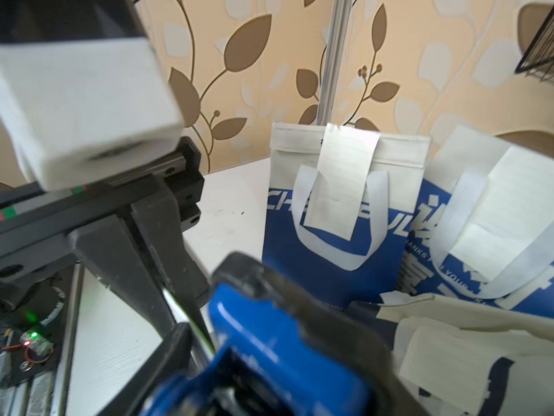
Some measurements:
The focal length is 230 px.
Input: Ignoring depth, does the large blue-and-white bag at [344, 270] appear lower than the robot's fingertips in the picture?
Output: No
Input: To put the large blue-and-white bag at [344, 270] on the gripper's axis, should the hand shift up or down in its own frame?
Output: Down
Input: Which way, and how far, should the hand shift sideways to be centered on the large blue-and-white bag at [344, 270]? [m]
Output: 0.126 m to the right
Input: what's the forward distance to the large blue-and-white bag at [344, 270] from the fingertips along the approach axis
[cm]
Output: Approx. 21.0 cm
